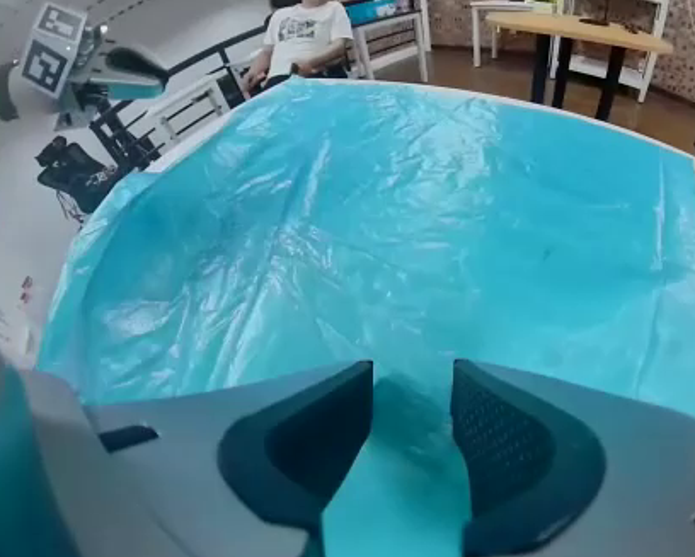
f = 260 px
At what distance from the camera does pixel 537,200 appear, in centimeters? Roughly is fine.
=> 13cm, roughly.
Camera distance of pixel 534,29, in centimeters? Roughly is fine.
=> Roughly 53cm.
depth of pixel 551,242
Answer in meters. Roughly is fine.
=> 0.11m or so.
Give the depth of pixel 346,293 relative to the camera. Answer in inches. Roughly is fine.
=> Pixel 346,293 sits about 6in away.
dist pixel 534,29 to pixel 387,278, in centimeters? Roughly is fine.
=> Looks like 122cm.
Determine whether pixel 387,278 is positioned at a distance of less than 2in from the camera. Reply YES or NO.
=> NO.
